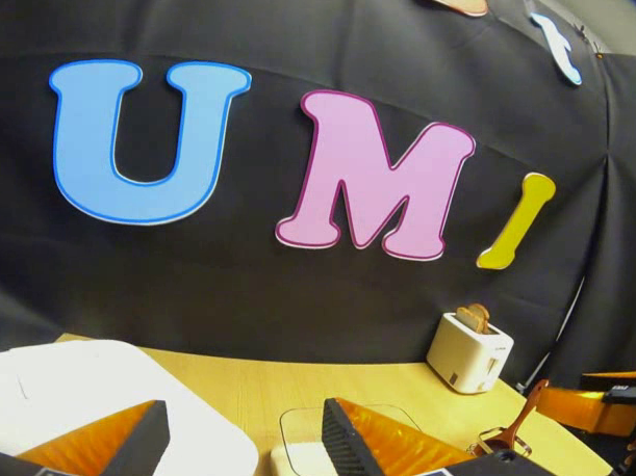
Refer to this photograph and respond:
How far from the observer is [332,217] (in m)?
0.573

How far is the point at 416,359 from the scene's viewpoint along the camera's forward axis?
0.770m

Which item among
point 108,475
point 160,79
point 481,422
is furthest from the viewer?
point 481,422

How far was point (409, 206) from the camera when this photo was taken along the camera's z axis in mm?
592

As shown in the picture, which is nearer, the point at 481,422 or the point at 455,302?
the point at 481,422

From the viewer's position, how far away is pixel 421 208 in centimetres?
59.9

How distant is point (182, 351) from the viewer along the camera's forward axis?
634mm

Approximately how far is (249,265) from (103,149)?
0.340 m

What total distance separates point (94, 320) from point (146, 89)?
0.514 m

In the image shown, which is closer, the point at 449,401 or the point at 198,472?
the point at 198,472

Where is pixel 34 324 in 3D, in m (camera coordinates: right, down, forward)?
(-0.589, 0.205, 0.494)

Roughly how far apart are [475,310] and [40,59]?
1.058m

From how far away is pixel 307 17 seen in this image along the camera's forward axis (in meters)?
0.446

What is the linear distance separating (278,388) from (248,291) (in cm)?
23.7

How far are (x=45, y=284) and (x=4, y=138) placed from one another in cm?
33.5

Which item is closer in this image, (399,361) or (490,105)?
(490,105)

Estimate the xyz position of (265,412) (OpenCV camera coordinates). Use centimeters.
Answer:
(-8.0, 35.4, 51.8)

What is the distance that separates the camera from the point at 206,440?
22.3 centimetres

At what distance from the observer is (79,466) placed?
0.194ft

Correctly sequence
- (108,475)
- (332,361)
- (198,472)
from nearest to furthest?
(108,475), (198,472), (332,361)

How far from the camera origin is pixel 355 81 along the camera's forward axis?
1.639 feet

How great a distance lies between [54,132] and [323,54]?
467 mm

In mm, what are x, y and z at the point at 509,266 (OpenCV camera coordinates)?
(466, 66, 707)
